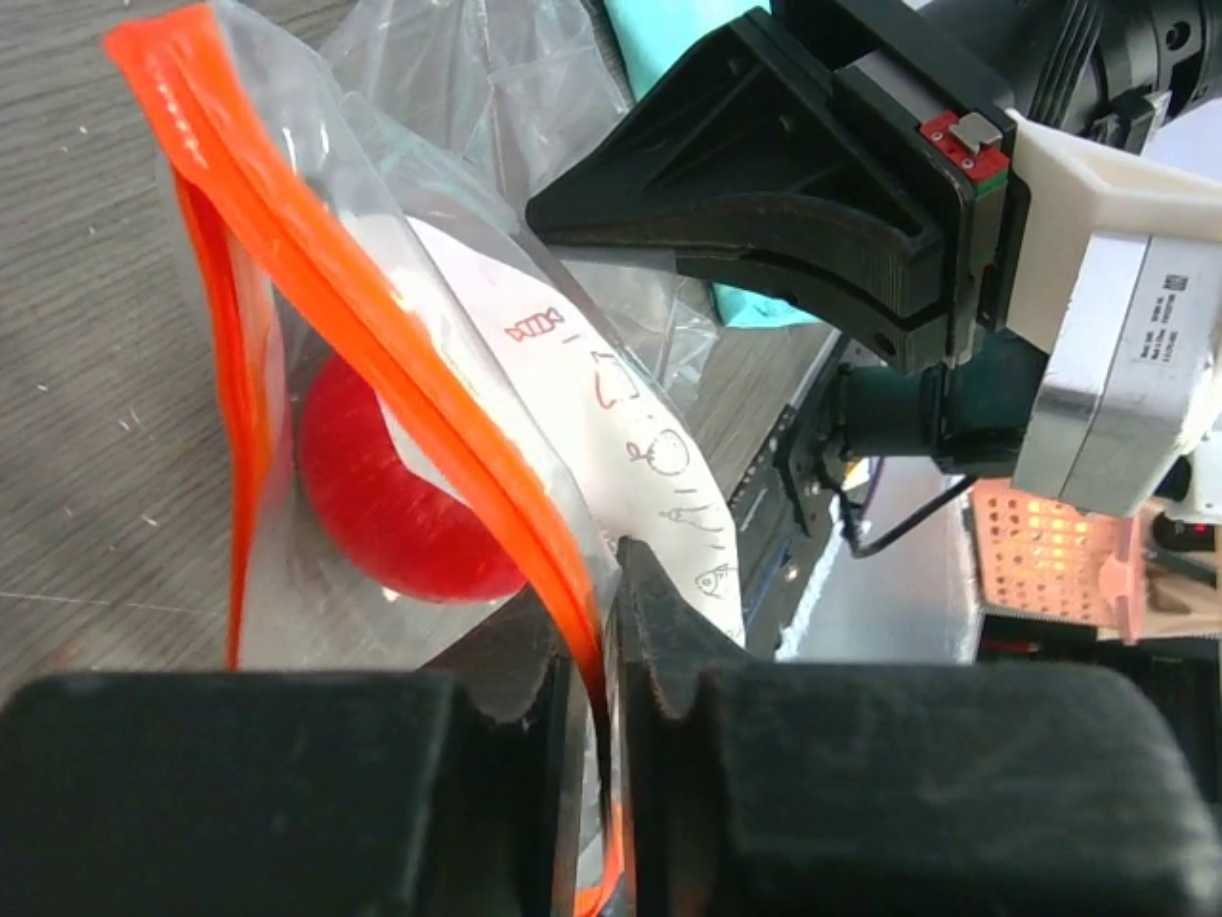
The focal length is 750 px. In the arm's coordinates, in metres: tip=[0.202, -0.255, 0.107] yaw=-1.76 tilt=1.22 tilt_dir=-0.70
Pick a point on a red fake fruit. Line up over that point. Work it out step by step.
Red fake fruit: at (409, 535)
Spot straight below the gripper: (449, 541)
Error right in the image ≈ -0.005 m
Error up in the image ≈ 0.001 m
Image right, in the arm's axes = (cos(yaw), sin(yaw)) = (cos(-1.76), sin(-1.76)) = (-0.188, -0.982)
Image up, in the arm's axes = (-sin(yaw), cos(yaw)) = (0.982, -0.188)
Move = error right × image right + error up × image up = -0.005 × (-0.188, -0.982) + 0.001 × (0.982, -0.188) = (0.002, 0.005) m
New position = tip + move = (0.202, -0.255) + (0.002, 0.005) = (0.204, -0.250) m
Distance to move = √(0.002² + 0.005²) = 0.005 m
Lined up before moving (within 0.02 m)? 0.005 < 0.02, so yes
